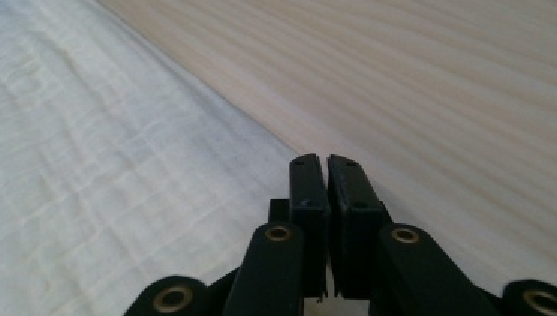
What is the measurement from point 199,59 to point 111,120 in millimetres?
47

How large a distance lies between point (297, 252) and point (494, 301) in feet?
0.119

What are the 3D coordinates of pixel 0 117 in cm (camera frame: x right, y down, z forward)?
(-12.1, -1.8, 14.5)

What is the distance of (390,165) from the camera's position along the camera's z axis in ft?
0.397

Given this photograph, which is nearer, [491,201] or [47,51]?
[491,201]

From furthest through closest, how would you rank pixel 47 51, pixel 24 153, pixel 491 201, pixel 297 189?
pixel 47 51 → pixel 24 153 → pixel 491 201 → pixel 297 189

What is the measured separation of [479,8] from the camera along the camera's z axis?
15.6 centimetres

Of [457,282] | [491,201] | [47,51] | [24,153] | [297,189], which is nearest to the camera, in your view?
[457,282]

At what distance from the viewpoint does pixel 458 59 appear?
0.142 meters

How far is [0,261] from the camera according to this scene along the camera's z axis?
0.116 metres

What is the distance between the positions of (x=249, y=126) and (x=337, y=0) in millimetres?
85

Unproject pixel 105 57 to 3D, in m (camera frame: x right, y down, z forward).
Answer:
(-0.082, -0.048, 0.157)

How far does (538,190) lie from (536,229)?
0.015 metres

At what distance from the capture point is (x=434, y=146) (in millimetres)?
123

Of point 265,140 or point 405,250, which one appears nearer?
point 405,250

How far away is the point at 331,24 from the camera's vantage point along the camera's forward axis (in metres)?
0.157

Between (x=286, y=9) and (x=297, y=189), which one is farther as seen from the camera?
(x=286, y=9)

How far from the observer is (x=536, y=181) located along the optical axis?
113mm

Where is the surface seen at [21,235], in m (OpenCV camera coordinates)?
(-0.092, 0.028, 0.120)

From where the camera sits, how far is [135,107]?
14.2 centimetres

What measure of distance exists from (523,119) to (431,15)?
2.60 inches

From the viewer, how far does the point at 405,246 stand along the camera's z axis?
0.064 m

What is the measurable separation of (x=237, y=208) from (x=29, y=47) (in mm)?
139
